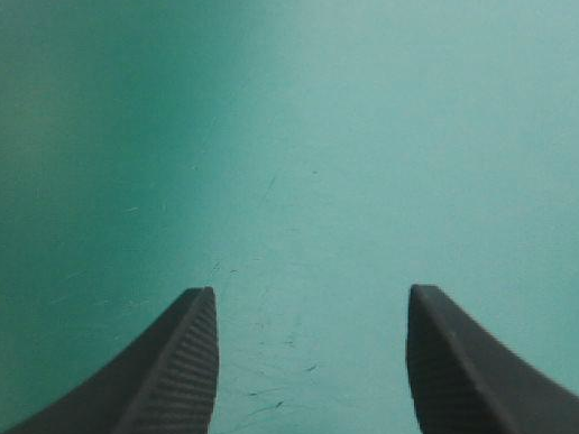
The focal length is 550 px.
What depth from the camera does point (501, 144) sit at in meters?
0.48

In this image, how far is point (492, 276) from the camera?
0.43 m

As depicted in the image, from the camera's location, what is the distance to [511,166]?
0.47m

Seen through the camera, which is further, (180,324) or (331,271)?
(331,271)

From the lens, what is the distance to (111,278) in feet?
1.41

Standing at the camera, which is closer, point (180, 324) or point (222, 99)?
point (180, 324)

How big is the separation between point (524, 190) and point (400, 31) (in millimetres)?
191

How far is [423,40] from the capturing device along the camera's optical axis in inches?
20.55

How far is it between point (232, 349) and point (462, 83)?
31.1 centimetres

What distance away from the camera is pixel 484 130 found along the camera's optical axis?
0.48 metres

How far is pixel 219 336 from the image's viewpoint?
0.41 metres

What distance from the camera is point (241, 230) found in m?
0.45

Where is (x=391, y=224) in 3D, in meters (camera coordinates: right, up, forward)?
(0.082, -0.006, 0.450)

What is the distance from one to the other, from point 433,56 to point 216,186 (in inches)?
9.48

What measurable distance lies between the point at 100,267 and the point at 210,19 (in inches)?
10.17

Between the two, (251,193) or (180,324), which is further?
(251,193)

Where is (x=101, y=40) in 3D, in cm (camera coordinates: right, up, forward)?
(-17.6, 16.5, 51.7)

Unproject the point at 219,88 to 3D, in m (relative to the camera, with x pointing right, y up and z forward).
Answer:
(-0.064, 0.117, 0.498)

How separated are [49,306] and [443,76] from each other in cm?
38.4

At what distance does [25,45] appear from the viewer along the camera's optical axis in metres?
0.51

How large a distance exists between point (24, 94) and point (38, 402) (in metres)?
0.26
